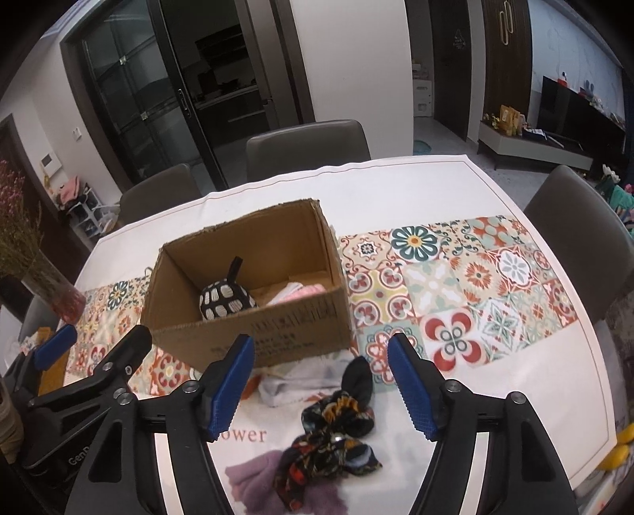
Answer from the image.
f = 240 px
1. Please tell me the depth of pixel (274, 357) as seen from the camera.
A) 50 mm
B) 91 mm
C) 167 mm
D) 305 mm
D
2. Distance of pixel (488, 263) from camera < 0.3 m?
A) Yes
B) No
B
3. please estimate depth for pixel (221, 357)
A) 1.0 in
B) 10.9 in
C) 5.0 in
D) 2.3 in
B
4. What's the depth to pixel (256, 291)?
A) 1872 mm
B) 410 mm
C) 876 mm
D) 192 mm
B
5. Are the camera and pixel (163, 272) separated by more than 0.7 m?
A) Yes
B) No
B
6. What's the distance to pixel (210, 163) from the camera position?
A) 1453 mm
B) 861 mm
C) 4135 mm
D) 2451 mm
A
